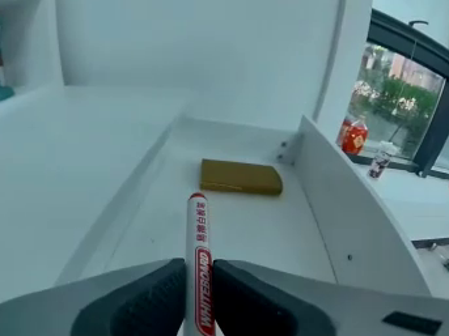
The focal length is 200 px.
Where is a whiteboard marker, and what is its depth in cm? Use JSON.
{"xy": [202, 302], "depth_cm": 8.6}
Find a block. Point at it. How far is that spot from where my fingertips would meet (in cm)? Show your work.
Where the fingertips would meet: at (210, 254), depth ≈ 11.0 cm
Block: at (238, 177), depth ≈ 35.0 cm
Forward = object depth - fingertip depth = 35.0 - 11.0 = 24.0 cm
Right of the fingertips ≈ 6.7 cm
Down from the fingertips ≈ -3.0 cm
Straight-line distance = √(forward² + right² + down²) = √(24.0² + 6.7² + (-3.0)²) = 25.1 cm
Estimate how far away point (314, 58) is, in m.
0.481
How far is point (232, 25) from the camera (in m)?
0.457
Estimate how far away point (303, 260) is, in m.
0.228
